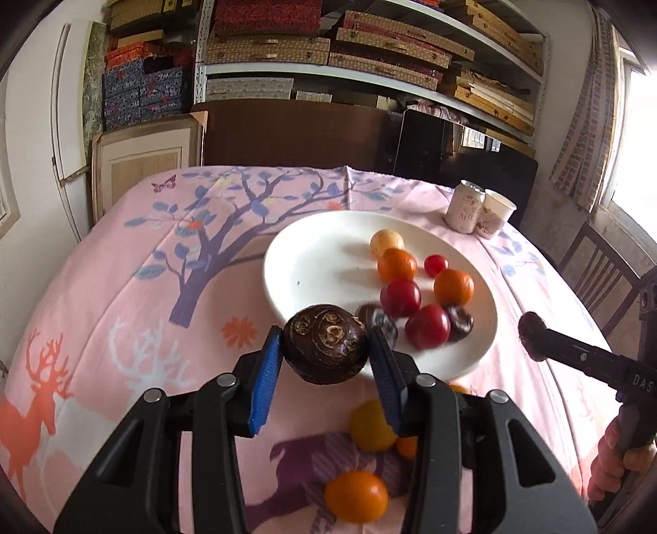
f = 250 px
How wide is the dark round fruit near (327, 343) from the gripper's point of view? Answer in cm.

3.9 centimetres.

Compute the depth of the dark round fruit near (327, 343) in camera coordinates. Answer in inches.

4.2 inches.

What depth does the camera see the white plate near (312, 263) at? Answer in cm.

28.4 centimetres.

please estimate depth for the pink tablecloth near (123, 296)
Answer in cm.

20.7 centimetres.

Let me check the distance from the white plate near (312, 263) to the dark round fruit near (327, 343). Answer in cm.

18.1 centimetres.

